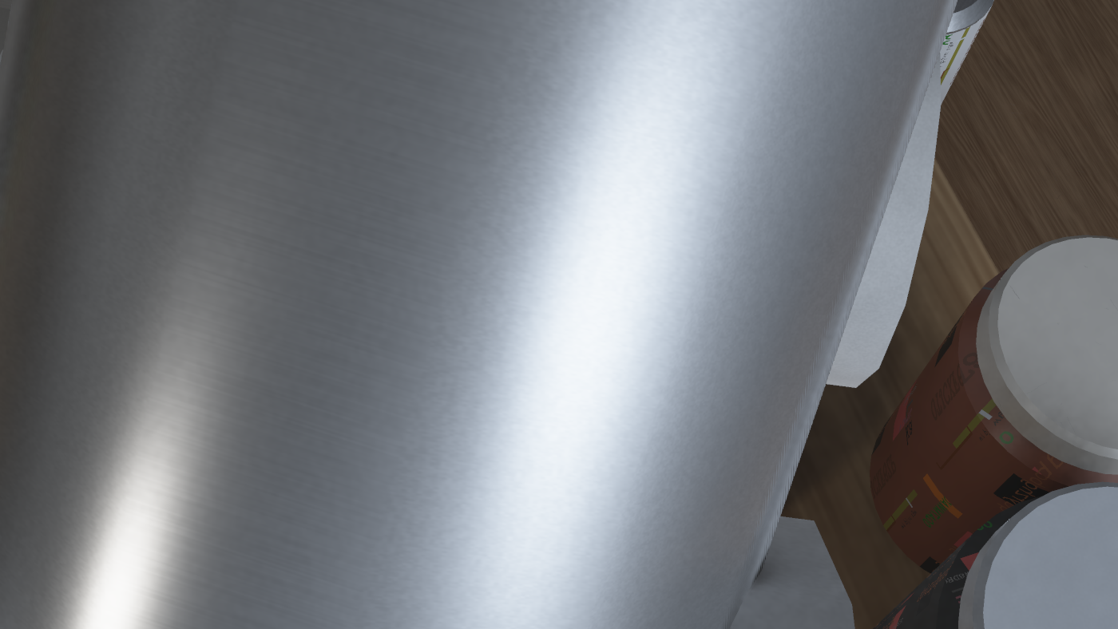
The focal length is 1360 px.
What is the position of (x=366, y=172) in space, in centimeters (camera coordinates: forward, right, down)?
(9.4, -1.3, -1.0)

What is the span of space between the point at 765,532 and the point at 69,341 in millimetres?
65

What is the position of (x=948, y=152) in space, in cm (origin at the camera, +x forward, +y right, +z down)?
(147.8, 42.3, -17.6)

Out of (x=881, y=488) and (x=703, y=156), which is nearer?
(x=703, y=156)

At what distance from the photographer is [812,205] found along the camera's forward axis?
0.353 ft

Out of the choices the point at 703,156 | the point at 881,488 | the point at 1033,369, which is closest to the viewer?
the point at 703,156

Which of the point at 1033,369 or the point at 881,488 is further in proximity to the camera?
the point at 881,488

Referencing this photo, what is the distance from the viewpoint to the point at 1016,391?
15.05 inches

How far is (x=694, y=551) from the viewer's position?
0.114 meters

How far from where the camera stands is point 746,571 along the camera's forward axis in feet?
0.411

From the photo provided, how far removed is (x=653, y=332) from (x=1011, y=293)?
1.048 feet

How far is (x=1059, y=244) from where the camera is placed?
404 millimetres

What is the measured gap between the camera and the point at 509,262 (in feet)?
0.315

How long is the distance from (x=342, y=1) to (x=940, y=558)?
42.0 centimetres

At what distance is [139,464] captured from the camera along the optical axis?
0.331ft

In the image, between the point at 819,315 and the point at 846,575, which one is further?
the point at 846,575

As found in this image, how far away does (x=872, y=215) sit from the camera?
0.121 meters

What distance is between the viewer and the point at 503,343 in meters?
0.098

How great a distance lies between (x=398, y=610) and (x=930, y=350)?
18.02 inches

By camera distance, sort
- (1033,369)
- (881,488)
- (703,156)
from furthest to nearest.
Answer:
(881,488) → (1033,369) → (703,156)

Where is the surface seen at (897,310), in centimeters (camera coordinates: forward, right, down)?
(32.3, 8.0, -0.1)

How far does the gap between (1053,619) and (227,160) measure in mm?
287
